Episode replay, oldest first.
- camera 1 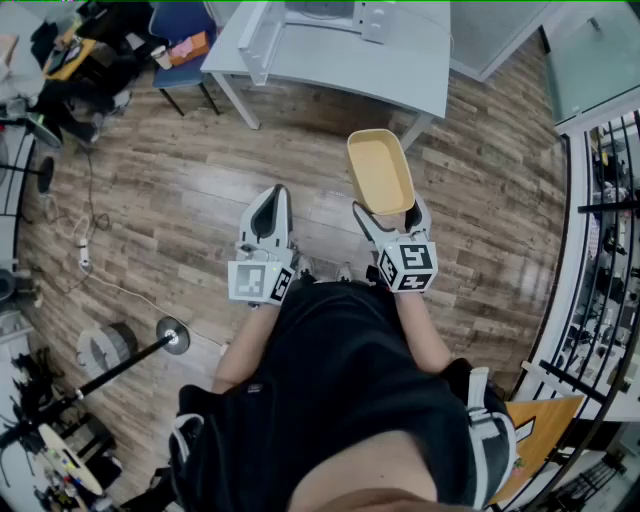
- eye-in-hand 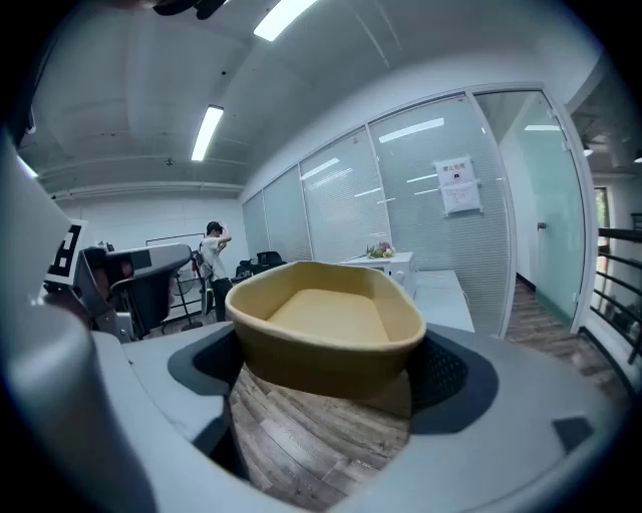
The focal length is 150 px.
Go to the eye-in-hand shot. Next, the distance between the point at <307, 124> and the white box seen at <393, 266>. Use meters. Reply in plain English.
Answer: Approximately 2.54 m.
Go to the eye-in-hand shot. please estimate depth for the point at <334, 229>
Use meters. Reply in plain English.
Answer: The depth is 2.04 m.
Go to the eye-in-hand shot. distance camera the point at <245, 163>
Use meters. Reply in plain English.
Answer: Roughly 3.35 m from the viewpoint.
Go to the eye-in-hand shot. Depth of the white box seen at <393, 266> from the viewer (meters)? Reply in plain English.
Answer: I'd estimate 0.80 m.
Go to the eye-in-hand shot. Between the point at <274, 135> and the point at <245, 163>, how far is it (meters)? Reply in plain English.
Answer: It's about 1.27 m.
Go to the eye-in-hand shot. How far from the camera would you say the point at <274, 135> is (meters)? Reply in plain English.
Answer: Approximately 2.58 m.
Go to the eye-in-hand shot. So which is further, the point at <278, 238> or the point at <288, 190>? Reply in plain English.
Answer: The more distant is the point at <278, 238>.
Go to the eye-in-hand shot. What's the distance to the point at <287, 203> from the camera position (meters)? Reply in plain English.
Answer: Approximately 2.61 m.
